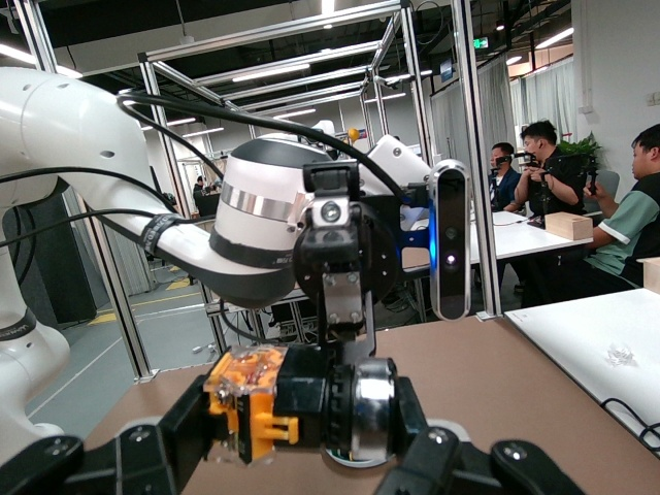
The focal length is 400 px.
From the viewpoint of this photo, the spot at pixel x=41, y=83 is 41.0 cm away.
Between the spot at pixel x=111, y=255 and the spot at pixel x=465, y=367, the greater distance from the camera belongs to the spot at pixel x=111, y=255.
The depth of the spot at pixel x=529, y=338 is 109.0 cm.
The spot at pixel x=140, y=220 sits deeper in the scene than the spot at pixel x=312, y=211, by 20.3 cm.
